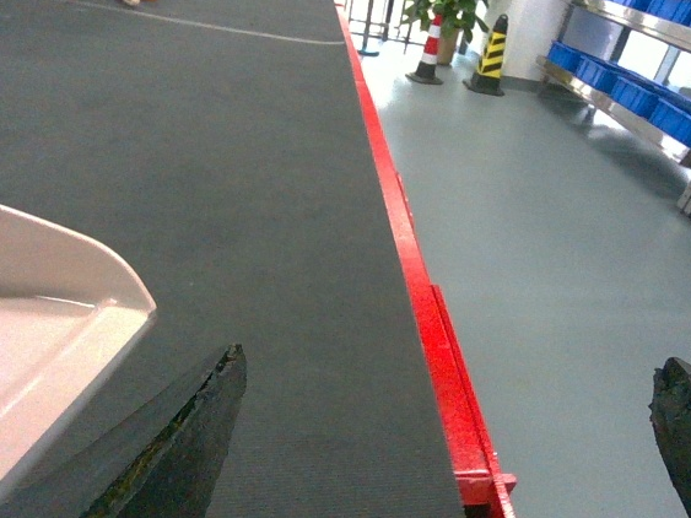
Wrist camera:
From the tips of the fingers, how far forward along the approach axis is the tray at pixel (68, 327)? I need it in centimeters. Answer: About 9.4 centimeters along the axis.
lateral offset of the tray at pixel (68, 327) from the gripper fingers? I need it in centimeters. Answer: Probably 16.3 centimeters left.
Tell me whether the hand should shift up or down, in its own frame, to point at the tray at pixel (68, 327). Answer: Go down.
